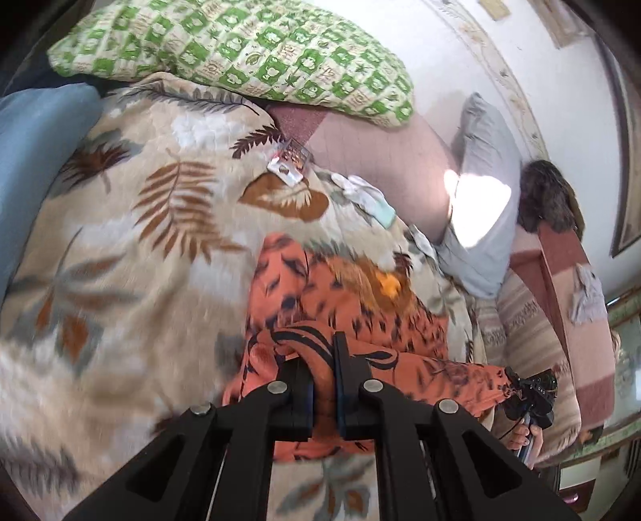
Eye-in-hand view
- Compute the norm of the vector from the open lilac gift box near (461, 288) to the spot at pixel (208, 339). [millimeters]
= Not in view.
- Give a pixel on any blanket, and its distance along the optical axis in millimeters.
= (119, 240), 187 mm
